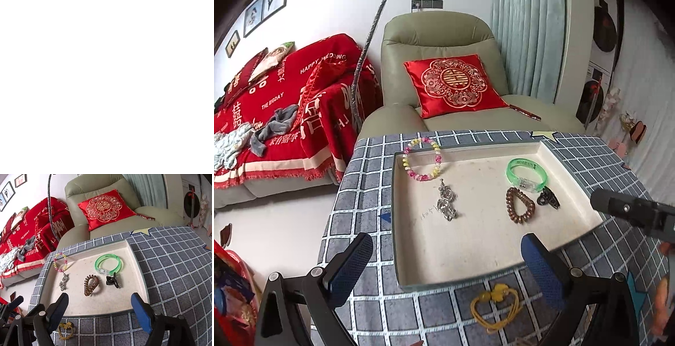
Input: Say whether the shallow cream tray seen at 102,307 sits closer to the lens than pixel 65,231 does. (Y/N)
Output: Y.
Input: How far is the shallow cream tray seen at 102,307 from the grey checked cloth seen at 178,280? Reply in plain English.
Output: Straight-line distance, the shallow cream tray seen at 102,307 to the grey checked cloth seen at 178,280: 205 mm.
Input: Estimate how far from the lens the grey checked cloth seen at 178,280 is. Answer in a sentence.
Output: The estimated depth of the grey checked cloth seen at 178,280 from the camera is 184 mm.
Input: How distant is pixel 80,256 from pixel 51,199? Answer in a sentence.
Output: The vector from pixel 51,199 to pixel 80,256 has a length of 1373 mm.
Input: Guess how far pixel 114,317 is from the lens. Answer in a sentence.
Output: In camera coordinates, pixel 114,317 has a depth of 173 mm.
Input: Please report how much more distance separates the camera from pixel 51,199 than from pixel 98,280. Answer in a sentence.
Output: From the camera, pixel 51,199 is more distant than pixel 98,280 by 789 mm.
